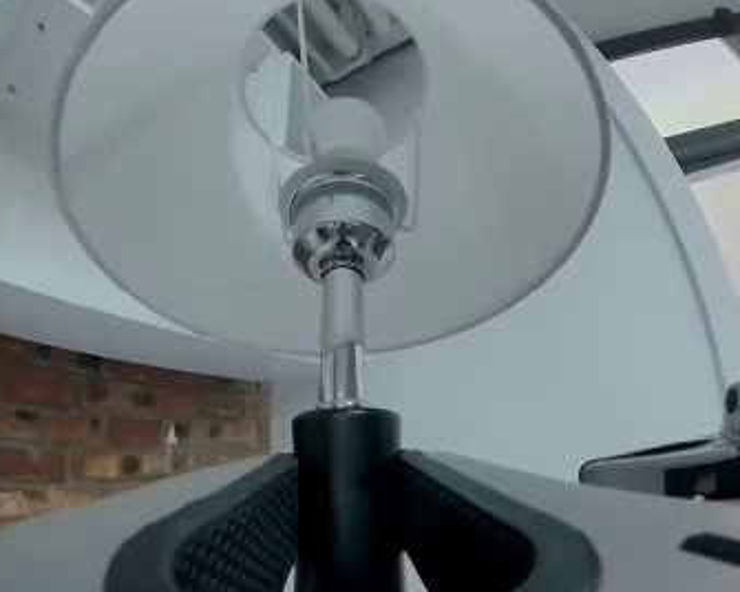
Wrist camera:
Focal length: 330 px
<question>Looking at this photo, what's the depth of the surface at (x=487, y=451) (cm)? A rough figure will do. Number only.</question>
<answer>79</answer>
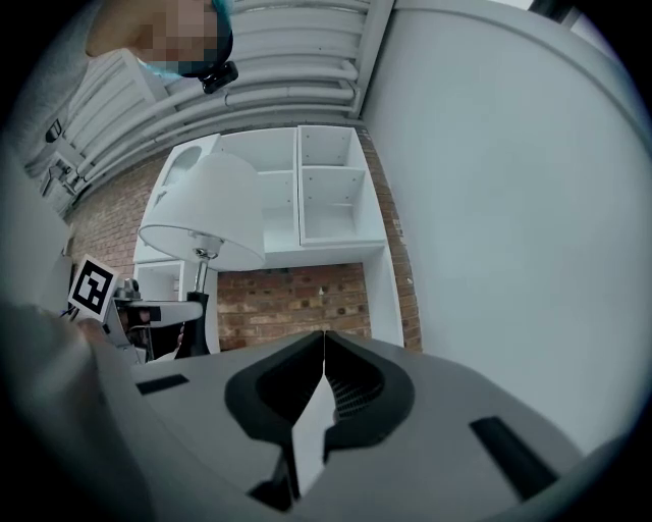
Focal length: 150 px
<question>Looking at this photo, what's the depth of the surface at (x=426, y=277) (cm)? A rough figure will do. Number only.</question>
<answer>72</answer>
